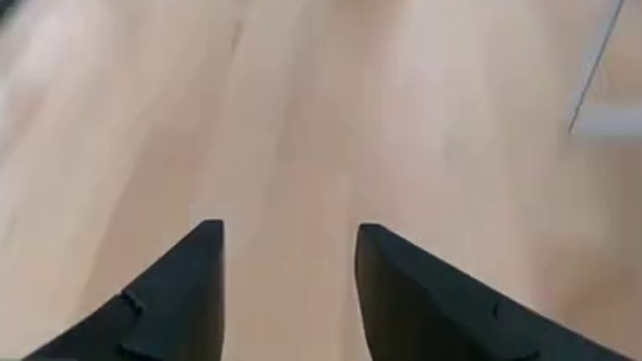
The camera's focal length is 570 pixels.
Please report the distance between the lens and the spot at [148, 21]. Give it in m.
It's 0.485 m away.
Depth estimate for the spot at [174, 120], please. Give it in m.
Its depth is about 0.395 m.
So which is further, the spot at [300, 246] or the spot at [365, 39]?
That would be the spot at [365, 39].
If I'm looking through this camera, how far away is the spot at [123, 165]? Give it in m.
The spot at [123, 165] sits about 0.364 m away.
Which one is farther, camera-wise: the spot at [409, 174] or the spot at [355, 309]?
The spot at [409, 174] lies farther out.
